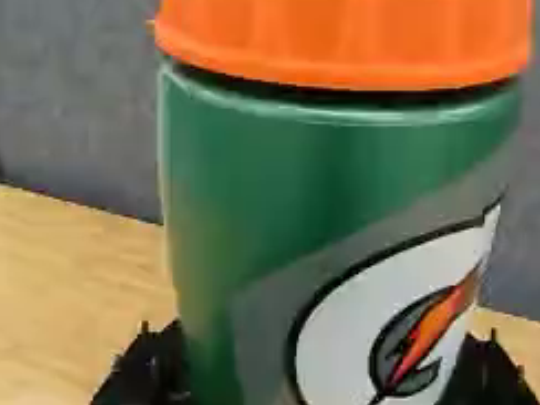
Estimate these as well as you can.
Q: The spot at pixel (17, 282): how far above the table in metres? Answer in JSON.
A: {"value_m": 0.000}
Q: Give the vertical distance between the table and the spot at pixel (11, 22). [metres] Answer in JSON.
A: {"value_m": 0.136}
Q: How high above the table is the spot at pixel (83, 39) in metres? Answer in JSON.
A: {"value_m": 0.132}
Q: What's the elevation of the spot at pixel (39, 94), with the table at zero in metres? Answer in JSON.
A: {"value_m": 0.082}
